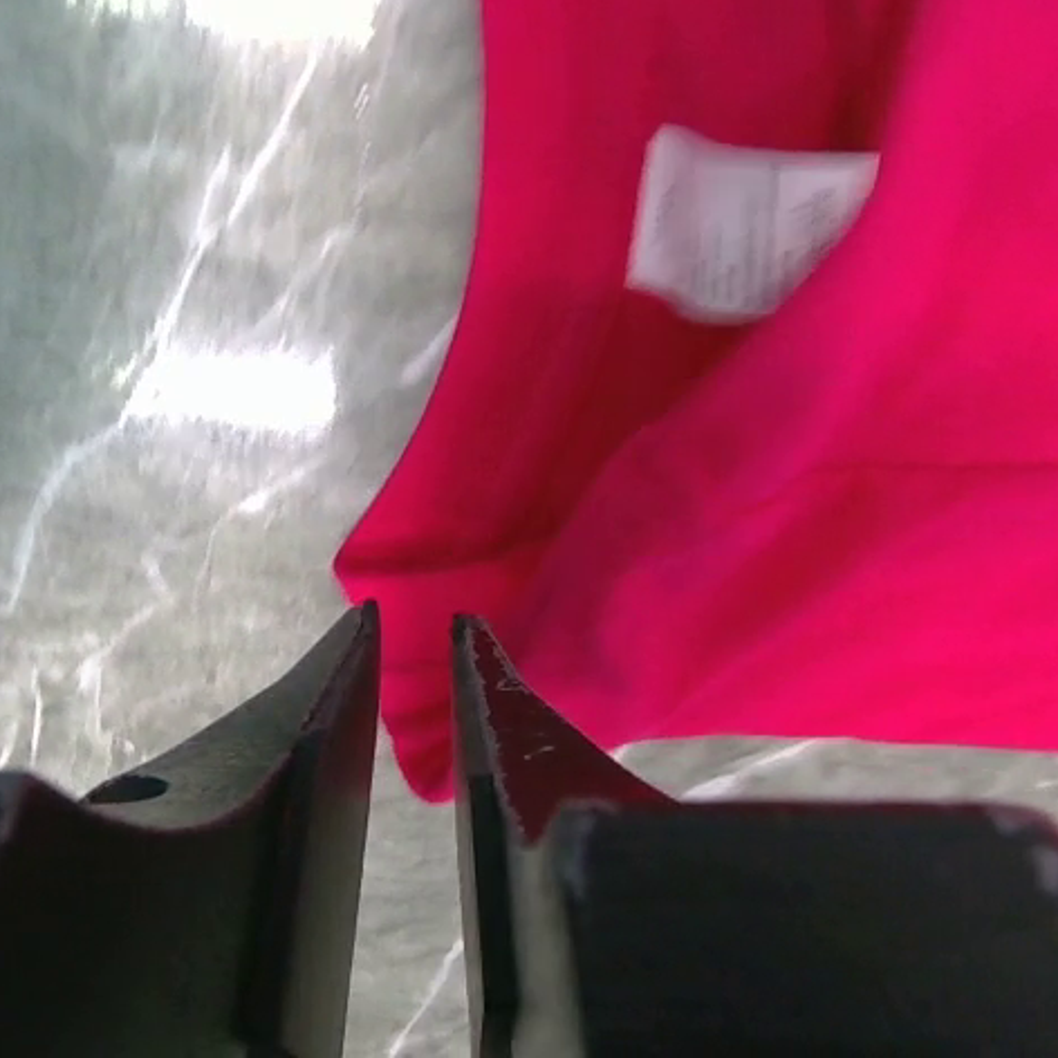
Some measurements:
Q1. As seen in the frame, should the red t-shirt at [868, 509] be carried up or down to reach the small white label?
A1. up

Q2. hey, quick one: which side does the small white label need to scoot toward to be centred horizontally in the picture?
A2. left

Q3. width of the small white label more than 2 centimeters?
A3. yes

